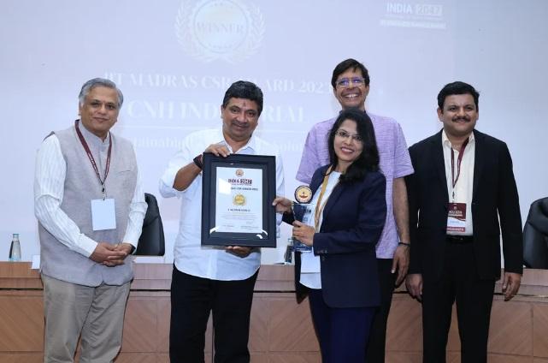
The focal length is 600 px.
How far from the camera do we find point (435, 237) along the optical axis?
9.08 ft

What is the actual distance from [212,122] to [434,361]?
263cm

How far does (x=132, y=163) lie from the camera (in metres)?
2.71

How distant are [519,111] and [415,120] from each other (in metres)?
0.96

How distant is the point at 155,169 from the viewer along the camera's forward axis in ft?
15.4

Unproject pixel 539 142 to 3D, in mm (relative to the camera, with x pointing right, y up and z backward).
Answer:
(2291, 336, -5191)

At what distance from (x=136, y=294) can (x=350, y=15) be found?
2995 mm

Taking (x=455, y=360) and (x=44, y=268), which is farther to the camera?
(x=455, y=360)

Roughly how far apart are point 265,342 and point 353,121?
125cm

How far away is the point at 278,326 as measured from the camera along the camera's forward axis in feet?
9.82

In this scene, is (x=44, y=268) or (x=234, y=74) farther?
(x=234, y=74)

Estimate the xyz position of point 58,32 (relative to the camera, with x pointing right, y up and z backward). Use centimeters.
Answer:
(-165, 113, -459)

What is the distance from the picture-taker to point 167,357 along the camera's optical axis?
9.67 ft

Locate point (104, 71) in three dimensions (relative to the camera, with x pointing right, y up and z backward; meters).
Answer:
(-1.30, 0.84, -4.62)

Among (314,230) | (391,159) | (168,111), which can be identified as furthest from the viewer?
(168,111)

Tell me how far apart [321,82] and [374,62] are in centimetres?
47

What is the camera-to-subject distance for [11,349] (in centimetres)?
286

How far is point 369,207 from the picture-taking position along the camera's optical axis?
2.29 metres

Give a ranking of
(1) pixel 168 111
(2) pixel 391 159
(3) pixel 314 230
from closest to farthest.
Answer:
(3) pixel 314 230, (2) pixel 391 159, (1) pixel 168 111

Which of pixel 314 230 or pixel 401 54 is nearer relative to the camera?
pixel 314 230

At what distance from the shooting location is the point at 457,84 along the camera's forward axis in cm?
295

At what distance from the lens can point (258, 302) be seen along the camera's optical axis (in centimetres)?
300

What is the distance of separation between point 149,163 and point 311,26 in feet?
5.56
